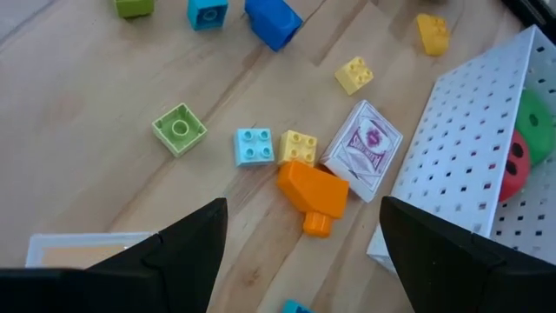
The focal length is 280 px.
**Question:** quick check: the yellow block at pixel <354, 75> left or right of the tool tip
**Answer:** Right.

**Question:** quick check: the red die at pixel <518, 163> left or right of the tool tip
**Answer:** Right.

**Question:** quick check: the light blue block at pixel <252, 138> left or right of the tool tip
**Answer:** Left.

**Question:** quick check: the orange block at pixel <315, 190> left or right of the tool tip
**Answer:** Right.

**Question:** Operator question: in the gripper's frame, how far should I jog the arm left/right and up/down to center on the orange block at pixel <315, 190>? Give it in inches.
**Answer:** 0.9 in to the right, 2.3 in down.

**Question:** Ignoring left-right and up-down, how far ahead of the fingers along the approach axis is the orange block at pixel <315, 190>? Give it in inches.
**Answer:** 5.3 in.

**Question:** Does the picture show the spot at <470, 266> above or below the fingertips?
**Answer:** Below.

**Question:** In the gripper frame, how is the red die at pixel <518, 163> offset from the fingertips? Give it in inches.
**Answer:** 9.3 in to the right, 1.9 in down, 6.9 in forward.

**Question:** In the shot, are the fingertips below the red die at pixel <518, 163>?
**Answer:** Yes.

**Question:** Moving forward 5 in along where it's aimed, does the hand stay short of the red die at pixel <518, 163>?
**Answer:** Yes.

